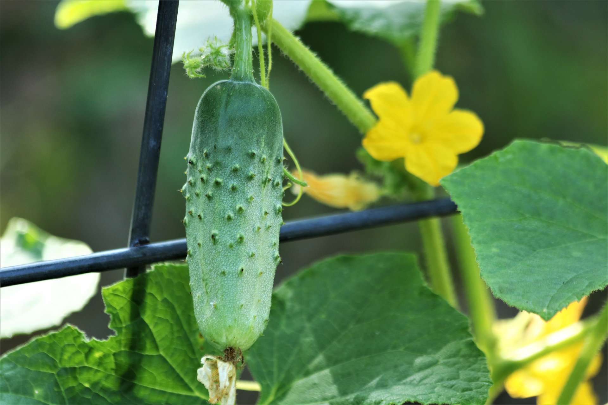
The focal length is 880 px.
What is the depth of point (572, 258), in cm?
31.1
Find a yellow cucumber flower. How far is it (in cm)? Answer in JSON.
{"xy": [421, 126], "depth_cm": 36.9}
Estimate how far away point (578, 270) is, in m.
0.305
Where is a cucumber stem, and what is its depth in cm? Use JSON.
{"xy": [322, 76], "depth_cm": 34.1}
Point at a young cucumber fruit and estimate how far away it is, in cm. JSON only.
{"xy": [233, 210], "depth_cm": 27.4}
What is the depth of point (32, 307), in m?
0.366
